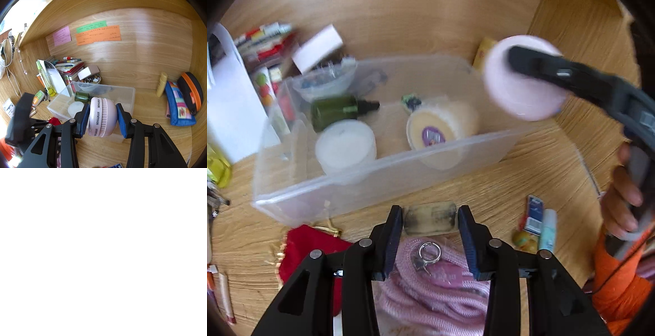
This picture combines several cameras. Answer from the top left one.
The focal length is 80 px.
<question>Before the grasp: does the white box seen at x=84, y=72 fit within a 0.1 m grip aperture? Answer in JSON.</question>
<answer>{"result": true}</answer>
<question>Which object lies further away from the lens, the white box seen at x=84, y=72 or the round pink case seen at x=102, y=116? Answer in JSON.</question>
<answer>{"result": "white box"}</answer>
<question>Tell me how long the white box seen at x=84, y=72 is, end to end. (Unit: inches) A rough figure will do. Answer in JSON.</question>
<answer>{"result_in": 4}</answer>
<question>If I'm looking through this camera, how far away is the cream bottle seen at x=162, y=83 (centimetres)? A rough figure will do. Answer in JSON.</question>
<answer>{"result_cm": 24}</answer>
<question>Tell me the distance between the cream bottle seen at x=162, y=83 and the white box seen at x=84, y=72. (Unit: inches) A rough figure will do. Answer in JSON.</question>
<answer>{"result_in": 12}</answer>
